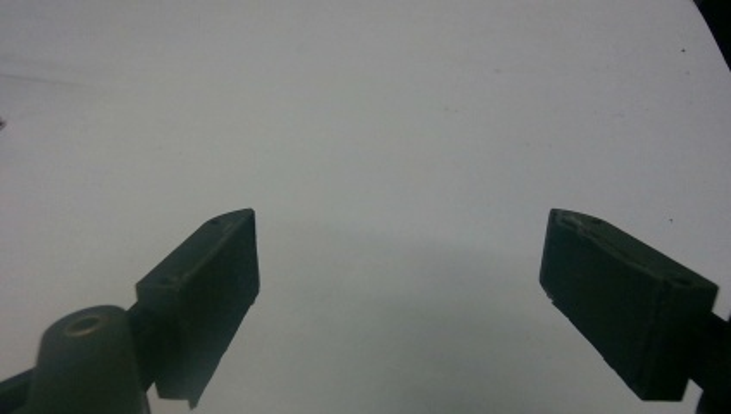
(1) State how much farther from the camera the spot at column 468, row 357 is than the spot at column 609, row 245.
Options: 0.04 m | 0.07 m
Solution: 0.07 m
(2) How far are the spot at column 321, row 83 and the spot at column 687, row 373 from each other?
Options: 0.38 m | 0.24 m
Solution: 0.24 m
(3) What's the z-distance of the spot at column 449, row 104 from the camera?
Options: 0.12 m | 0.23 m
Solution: 0.23 m
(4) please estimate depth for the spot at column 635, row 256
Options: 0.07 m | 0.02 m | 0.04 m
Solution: 0.07 m
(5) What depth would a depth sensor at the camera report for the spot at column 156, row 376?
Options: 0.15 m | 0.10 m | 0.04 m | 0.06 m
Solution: 0.06 m
